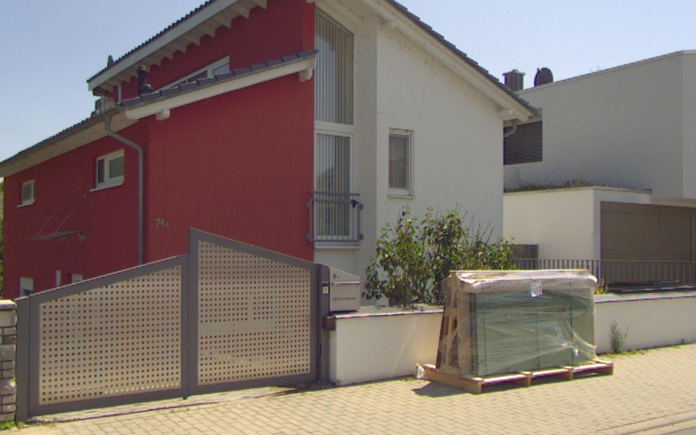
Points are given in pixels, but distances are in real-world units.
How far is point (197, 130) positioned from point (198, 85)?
0.81m

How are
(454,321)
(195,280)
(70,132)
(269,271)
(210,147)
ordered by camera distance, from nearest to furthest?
(195,280) → (269,271) → (454,321) → (210,147) → (70,132)

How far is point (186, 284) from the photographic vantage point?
625 centimetres

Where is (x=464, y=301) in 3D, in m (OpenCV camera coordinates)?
(1.24, 0.88, 7.54)

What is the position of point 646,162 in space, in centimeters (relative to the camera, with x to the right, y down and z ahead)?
(854, -152, 2109)

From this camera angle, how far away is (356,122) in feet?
43.6

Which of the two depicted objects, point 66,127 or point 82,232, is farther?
point 82,232

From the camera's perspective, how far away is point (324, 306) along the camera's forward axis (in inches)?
286

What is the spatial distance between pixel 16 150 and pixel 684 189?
1821 cm

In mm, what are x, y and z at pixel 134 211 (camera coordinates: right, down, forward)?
(-3548, -96, 10800)

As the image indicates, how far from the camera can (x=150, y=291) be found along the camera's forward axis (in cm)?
600

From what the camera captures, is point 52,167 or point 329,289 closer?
point 329,289

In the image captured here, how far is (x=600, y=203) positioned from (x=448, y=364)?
13.7 m

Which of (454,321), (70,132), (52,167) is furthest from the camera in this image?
(52,167)

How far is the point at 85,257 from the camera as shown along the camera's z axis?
1276 centimetres

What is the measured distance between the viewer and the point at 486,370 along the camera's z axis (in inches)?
298

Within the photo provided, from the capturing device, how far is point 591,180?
2094 centimetres

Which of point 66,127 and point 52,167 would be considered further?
point 52,167

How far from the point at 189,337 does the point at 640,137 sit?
1828 centimetres

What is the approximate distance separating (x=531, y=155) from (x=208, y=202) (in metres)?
16.6

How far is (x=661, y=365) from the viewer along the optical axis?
9.12m

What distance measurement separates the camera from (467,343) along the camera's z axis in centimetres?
756

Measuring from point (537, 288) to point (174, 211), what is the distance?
18.8 ft
